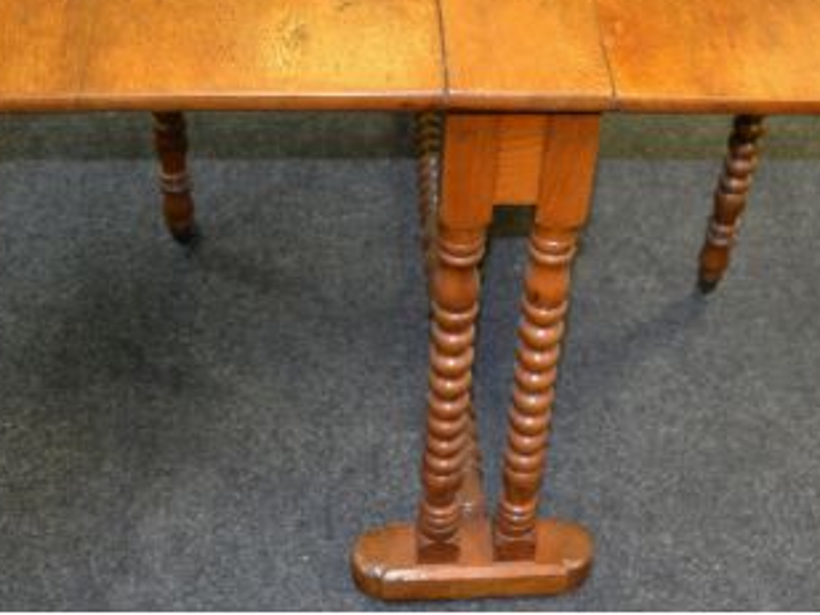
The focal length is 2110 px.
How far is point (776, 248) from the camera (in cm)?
296.0
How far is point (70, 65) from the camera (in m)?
1.908
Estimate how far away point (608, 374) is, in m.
2.726
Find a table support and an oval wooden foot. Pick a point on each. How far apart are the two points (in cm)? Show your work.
Table support: pixel (453, 445), depth ≈ 229.1 cm
Oval wooden foot: pixel (472, 565), depth ≈ 241.0 cm
Offset across the image ≈ 15.7 cm
Depth offset = 241.0 − 229.1 = 11.9 cm
Straight-line distance = √(offset across the image² + depth offset²) = √(15.7² + 11.9²) = 19.7 cm
